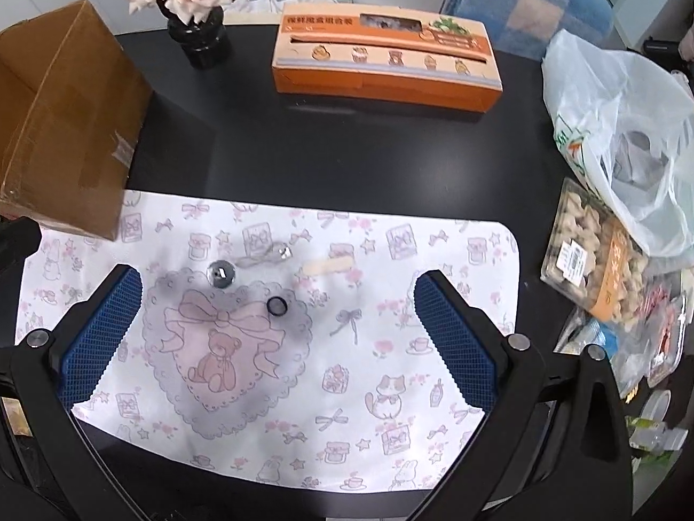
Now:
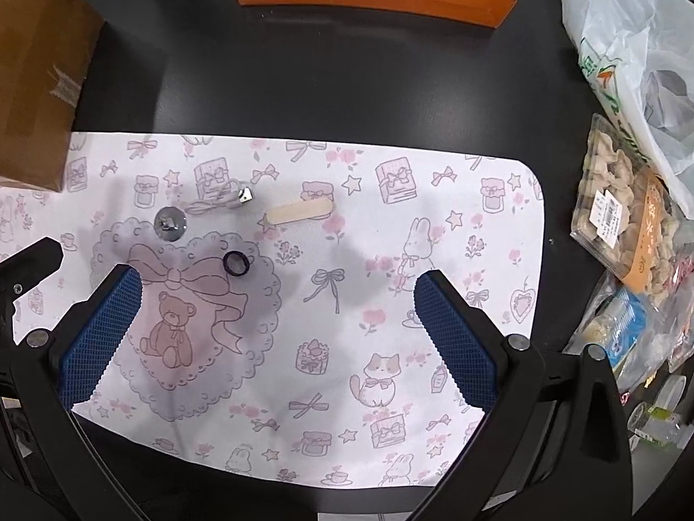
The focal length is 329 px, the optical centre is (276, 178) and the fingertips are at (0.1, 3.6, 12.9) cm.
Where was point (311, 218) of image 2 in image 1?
[336, 271]
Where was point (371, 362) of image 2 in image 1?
[382, 382]
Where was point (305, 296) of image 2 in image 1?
[331, 331]
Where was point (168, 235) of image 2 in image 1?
[219, 283]
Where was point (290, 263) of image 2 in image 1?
[319, 306]
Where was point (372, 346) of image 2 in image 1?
[383, 369]
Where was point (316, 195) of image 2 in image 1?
[340, 254]
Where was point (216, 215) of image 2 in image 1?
[261, 268]
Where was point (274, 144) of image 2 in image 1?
[307, 213]
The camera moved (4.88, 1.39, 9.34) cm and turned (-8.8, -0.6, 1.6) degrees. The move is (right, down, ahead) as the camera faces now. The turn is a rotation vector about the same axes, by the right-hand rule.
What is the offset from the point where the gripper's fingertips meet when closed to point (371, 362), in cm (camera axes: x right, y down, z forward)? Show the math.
Match in image 1: (382, 382)
Lens distortion: too large to triangulate
Estimated depth ≈ 28.6 cm
Right of the camera ≈ 9.7 cm
Down from the camera ≈ 18.7 cm
From the fingertips = (right, down, depth) − fingertips = (9.7, 18.7, 28.6) − (0.1, 3.6, 12.9) = (9.6, 15.1, 15.7) cm
Between the fingers? no
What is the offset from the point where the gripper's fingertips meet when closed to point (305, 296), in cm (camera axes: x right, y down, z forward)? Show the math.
Match in image 1: (331, 331)
Lens distortion: too large to triangulate
Estimated depth ≈ 30.9 cm
Right of the camera ≈ 2.9 cm
Down from the camera ≈ 11.7 cm
From the fingertips = (right, down, depth) − fingertips = (2.9, 11.7, 30.9) − (0.1, 3.6, 12.9) = (2.8, 8.1, 18.0) cm
Between the fingers? no
